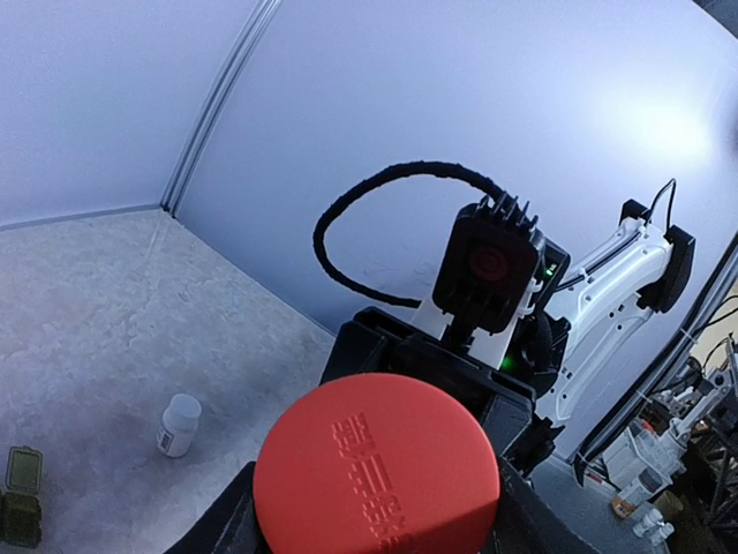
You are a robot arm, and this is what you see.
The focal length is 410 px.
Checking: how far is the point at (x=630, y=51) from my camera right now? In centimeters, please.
54.1 centimeters
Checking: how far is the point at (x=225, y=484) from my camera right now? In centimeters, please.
33.3 centimeters
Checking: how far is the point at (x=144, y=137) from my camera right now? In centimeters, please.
63.3 centimeters
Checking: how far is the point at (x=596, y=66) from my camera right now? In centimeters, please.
56.6 centimeters
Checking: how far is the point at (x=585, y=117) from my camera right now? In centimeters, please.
59.2 centimeters
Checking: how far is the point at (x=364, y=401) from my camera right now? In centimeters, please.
7.9 centimeters
